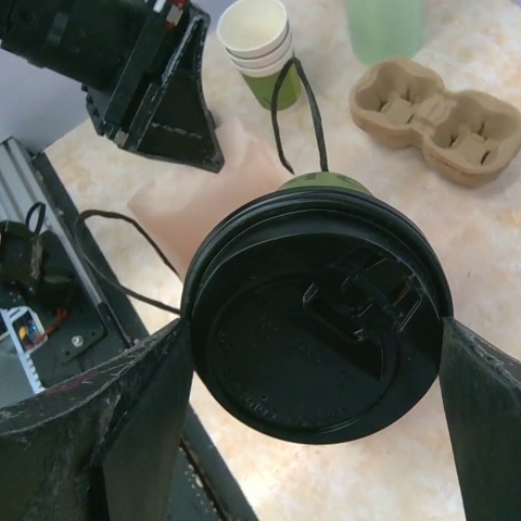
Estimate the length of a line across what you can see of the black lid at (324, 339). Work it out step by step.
Physical span: about 8.2 cm
Endpoints: (291, 189), (347, 440)
Span in pixels = sqrt((347 - 291)^2 + (440 - 189)^2) = 257 px
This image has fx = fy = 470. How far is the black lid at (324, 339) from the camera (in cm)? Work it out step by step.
Depth = focal length * physical span / span in pixels = 470 * 8.2 / 257 = 15.0 cm
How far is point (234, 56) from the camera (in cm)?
57.7
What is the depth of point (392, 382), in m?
0.146
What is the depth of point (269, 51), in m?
0.566
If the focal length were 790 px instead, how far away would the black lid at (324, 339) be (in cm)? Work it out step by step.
Depth = focal length * physical span / span in pixels = 790 * 8.2 / 257 = 25.2 cm
